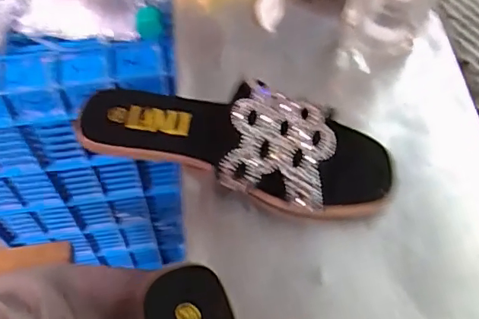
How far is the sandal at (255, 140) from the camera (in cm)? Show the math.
Edge pixels: (93, 94), (392, 188)
Physical size ≈ 22.9 cm
Apparent size = √((392 − 93)² + (188 − 94)²) = 313 px
Focal length ≈ 500 px
Distance = focal length × physical size / apparent size = 500 × 22.9 / 313 = 36.6 cm
